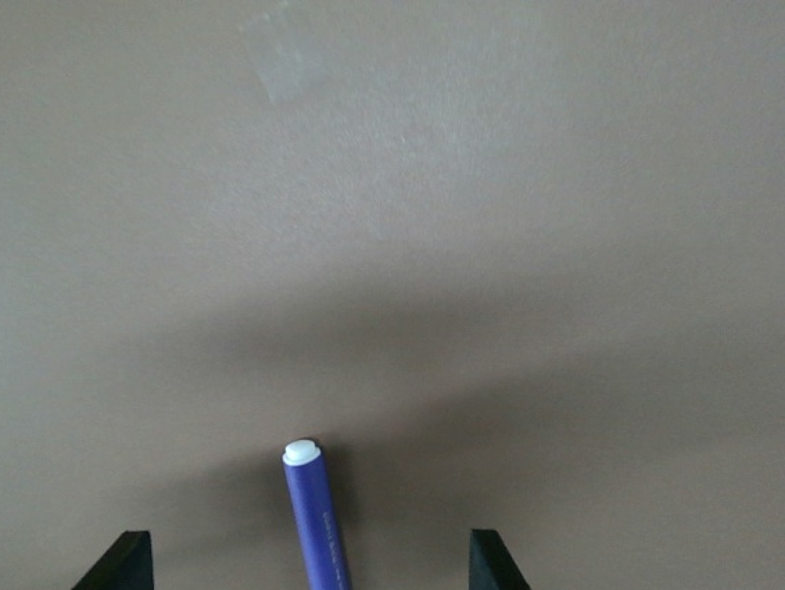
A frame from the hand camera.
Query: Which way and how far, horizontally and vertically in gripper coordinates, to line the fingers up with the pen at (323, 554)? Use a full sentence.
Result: To center the pen at (323, 554) on the tool axis, the gripper moves 2mm right and 26mm down.
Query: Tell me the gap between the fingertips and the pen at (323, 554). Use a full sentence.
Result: The distance separating the pen at (323, 554) from the fingertips is 51mm.
